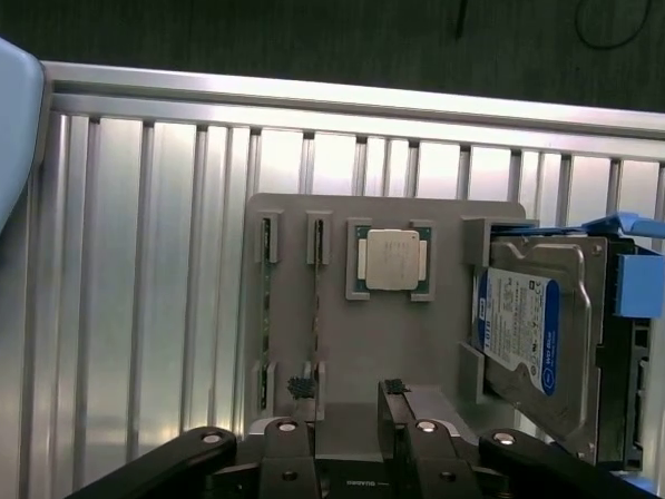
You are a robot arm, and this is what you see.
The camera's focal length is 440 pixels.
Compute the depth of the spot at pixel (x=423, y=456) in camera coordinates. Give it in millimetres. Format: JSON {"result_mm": 93}
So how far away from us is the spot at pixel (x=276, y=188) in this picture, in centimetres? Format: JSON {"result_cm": 32.7}
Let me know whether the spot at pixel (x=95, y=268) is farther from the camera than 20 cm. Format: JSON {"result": true}
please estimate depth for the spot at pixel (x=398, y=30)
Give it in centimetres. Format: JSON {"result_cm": 116.7}
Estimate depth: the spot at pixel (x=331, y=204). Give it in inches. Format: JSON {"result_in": 12.7}
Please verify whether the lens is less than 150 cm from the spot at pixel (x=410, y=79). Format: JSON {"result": true}
